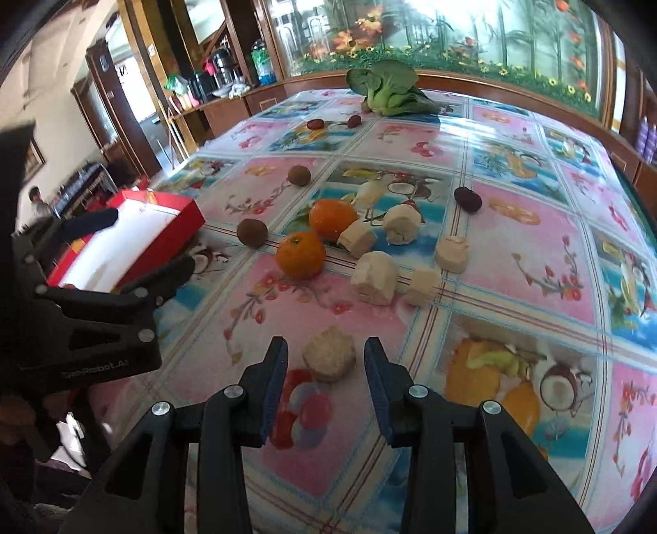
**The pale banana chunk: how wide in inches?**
1.0

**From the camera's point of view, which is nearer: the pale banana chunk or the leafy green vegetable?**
pale banana chunk

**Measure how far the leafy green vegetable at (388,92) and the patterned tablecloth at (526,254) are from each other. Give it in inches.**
12.9

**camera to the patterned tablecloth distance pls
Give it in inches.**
5.8

